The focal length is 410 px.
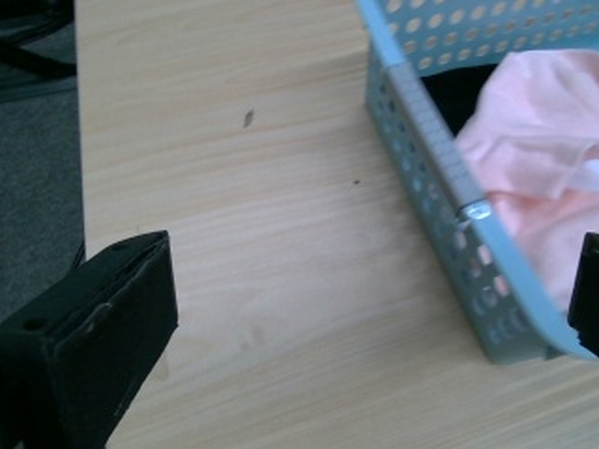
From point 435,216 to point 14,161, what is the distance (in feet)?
3.843

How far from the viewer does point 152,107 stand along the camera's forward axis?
0.965ft

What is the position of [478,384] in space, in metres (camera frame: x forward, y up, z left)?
(0.198, -0.081, -0.091)

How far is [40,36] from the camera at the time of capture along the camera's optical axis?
124.8 cm

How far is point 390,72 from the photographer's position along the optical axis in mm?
186

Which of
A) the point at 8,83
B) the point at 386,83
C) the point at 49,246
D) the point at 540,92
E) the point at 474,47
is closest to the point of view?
the point at 386,83

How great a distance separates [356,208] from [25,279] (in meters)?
0.930

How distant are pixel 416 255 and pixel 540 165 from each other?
8.1 cm

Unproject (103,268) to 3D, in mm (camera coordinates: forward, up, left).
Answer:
(75, -8, 34)

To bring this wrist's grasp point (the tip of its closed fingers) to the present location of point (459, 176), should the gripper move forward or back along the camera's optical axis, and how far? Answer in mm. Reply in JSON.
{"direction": "forward", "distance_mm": 44}

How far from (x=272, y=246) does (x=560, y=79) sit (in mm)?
210

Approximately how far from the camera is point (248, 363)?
0.210 m

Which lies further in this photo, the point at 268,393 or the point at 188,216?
the point at 188,216

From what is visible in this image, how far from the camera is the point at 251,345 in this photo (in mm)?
214

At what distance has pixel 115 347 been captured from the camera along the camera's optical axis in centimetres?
7.0

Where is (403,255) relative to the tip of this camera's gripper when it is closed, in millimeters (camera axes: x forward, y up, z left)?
(120, -10, -41)

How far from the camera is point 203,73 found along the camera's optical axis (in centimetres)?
30.8

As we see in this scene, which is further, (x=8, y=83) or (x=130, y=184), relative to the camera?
(x=8, y=83)

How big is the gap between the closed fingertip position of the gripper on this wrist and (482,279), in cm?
9.6

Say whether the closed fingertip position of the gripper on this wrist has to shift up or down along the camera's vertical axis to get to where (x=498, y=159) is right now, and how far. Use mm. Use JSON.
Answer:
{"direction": "up", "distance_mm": 43}

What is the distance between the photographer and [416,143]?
0.176 m

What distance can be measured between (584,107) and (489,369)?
0.550 feet

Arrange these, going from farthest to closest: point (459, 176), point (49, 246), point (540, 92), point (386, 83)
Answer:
point (49, 246)
point (540, 92)
point (386, 83)
point (459, 176)

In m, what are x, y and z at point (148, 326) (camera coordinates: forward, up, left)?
(0.080, -0.019, 0.028)

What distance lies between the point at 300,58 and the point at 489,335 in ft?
0.772

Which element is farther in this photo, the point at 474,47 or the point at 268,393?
the point at 474,47

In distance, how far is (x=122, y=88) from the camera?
30.4 centimetres
